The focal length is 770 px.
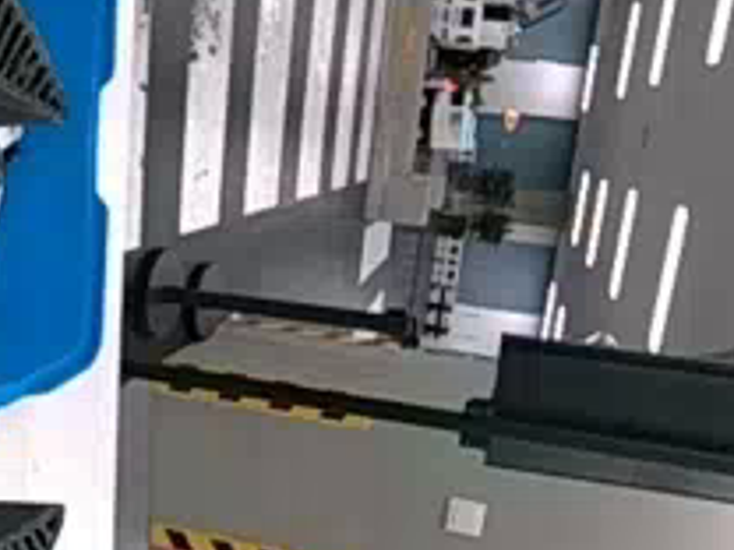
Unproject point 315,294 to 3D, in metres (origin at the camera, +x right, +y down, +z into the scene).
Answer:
(-0.363, 0.140, 5.330)

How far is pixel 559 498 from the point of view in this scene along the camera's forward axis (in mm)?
2577

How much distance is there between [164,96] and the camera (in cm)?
254.0

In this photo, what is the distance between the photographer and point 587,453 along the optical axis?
5.792 feet

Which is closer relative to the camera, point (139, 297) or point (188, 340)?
point (139, 297)

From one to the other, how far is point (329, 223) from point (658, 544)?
340.6 cm

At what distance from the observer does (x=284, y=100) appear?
12.721 ft

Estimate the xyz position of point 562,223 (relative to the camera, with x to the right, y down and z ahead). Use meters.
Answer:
(3.149, -0.814, 12.572)

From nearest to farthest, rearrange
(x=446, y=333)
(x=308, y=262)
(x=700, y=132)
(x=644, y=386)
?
(x=644, y=386)
(x=308, y=262)
(x=700, y=132)
(x=446, y=333)

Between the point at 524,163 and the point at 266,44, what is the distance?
31.807 ft

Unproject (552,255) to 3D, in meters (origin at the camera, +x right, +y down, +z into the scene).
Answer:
(2.953, -0.297, 12.436)

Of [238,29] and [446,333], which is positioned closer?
[238,29]

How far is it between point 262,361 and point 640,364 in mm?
1529

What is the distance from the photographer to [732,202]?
533.7 cm

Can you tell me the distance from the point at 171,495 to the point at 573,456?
161.4cm

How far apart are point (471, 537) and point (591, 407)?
1060 millimetres

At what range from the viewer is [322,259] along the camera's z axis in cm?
543.7

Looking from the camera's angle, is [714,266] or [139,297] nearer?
[139,297]

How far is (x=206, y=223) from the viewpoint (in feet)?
10.127

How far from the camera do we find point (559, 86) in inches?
489.78

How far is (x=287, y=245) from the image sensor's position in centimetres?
442.2

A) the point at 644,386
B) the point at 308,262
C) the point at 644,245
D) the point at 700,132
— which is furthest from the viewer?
the point at 644,245

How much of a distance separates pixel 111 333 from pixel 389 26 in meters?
6.482
